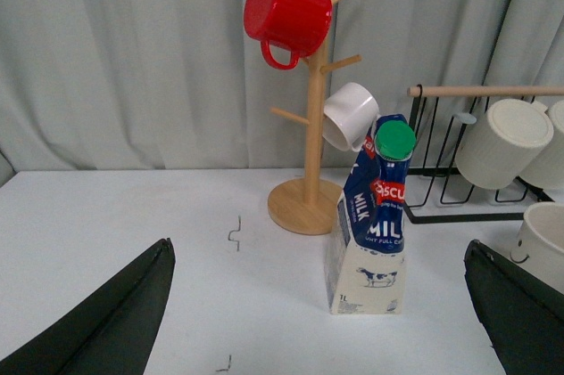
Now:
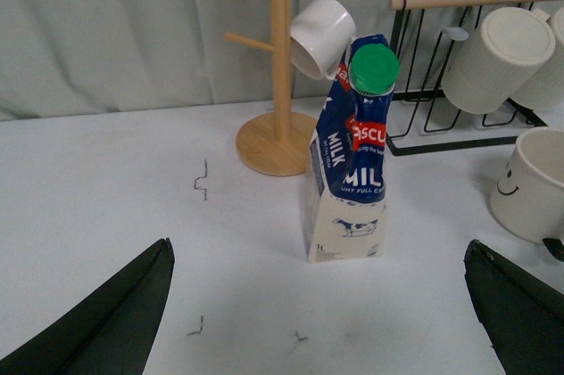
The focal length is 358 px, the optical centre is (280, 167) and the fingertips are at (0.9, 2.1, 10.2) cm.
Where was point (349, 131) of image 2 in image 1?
[373, 191]
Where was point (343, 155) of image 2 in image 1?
[367, 211]
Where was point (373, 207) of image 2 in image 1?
[393, 257]
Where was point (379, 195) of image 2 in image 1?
[399, 246]
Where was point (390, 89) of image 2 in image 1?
[408, 156]
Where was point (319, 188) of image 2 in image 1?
[345, 239]
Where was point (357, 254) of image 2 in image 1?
[377, 308]
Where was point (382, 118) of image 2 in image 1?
[401, 179]
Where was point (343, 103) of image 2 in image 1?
[368, 169]
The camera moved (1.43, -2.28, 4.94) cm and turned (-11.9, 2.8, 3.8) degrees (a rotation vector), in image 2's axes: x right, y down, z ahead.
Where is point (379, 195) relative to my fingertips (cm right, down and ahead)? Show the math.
Same point in image 1: (399, 246)
Lens distortion: small
Without the rotation = (399, 246) rotated by (11.9, -2.8, -3.8) degrees = (380, 163)
Parallax in y = 163 - 195 = -32 px
Pixels from centre = 163 - 167 = -4 px
Depth = (focal length * move down - pixels from centre * move ahead) / parallax = (358 * (-2.28) - (-4) * 4.94) / (-32) = (-816.24 - (-19.76)) / (-32) = -796.48 / (-32) = 24.9 cm
Right of the camera = (x - centre x) * depth / focal length = (379 - 280) * 24.9 / 358 = 6.9 cm
Down from the camera = (y - centre y) * depth / focal length = (195 - 167) * 24.9 / 358 = 1.9 cm
From the fingertips = (right, down, depth) - fingertips = (6.9, 1.9, 24.9) - (0.9, 2.1, 10.2) = (6.0, -0.2, 14.7) cm
Would closing now pinch that exact spot? no
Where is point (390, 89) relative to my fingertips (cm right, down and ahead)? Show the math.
Same point in image 1: (408, 156)
Lens distortion: small
Without the rotation = (408, 156) rotated by (11.9, -2.8, -3.8) degrees = (389, 73)
Parallax in y = 73 - 89 = -16 px
Pixels from centre = 73 - 167 = -94 px
Depth = (focal length * move down - pixels from centre * move ahead) / parallax = (358 * (-2.28) - (-94) * 4.94) / (-16) = (-816.24 - (-464.36)) / (-16) = -351.88 / (-16) = 22.0 cm
Right of the camera = (x - centre x) * depth / focal length = (390 - 280) * 22.0 / 358 = 6.8 cm
Down from the camera = (y - centre y) * depth / focal length = (89 - 167) * 22.0 / 358 = -4.8 cm
From the fingertips = (right, down, depth) - fingertips = (6.8, -4.8, 22.0) - (0.9, 2.1, 10.2) = (5.9, -6.9, 11.8) cm
Would closing now pinch that exact spot? no
